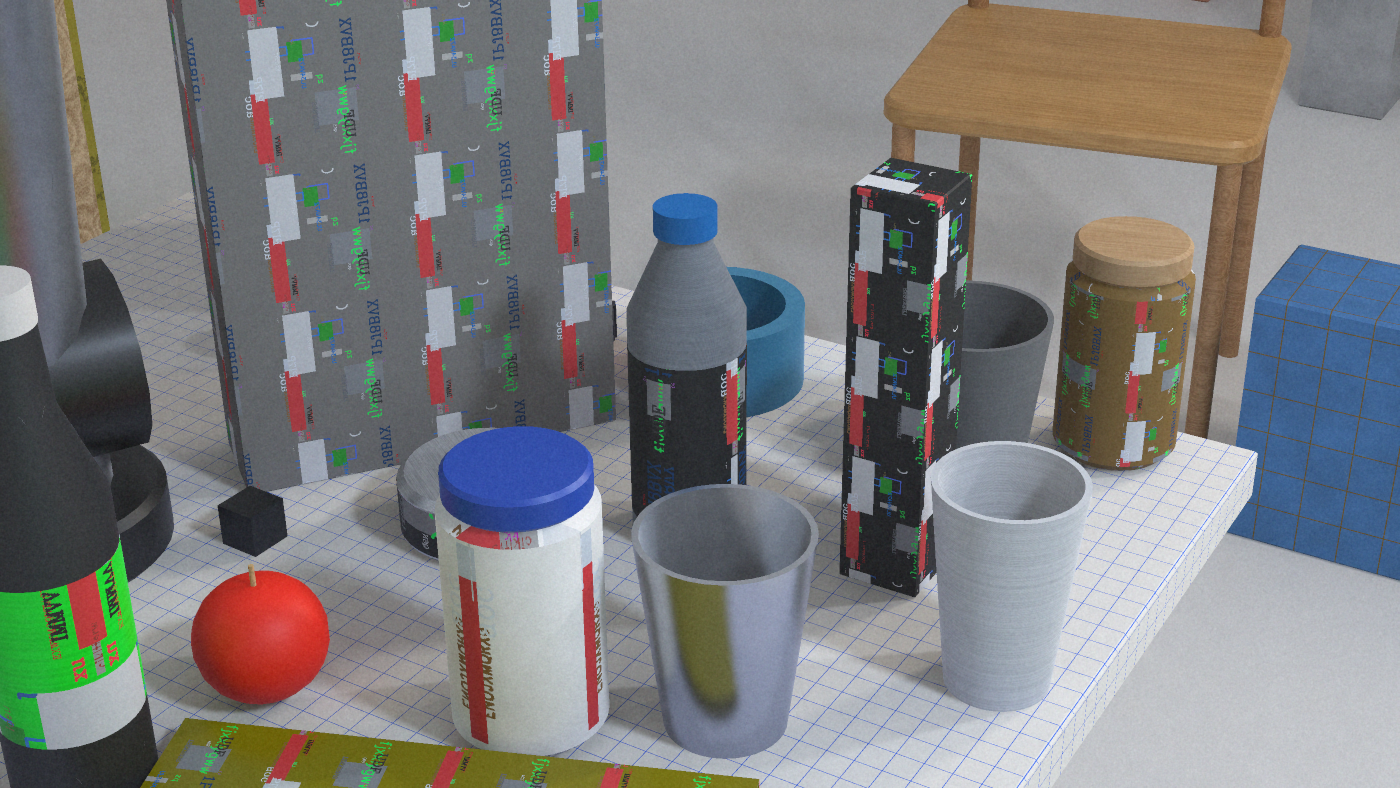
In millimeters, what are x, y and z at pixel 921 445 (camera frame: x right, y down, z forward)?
(101, 23, 912)

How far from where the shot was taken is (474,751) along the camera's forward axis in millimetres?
838

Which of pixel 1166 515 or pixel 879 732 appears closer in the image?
pixel 879 732

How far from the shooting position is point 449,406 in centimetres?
106.2

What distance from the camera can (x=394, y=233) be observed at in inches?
39.56

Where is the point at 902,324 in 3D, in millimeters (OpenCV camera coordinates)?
(90, -31, 890)

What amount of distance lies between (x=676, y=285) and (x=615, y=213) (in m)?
2.318

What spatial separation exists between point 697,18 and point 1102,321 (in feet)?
10.434

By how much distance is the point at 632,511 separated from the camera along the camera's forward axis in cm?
100.0

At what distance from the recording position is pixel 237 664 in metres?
0.854

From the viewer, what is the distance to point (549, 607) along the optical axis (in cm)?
80.8

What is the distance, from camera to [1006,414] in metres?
0.977

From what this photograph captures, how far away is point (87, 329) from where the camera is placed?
0.925m

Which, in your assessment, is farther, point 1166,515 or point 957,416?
point 1166,515

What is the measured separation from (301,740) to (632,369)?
0.234 metres

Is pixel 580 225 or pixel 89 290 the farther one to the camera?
pixel 580 225

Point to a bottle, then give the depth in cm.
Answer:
[686, 359], 93.1 cm

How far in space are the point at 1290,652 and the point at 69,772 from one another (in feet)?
5.364
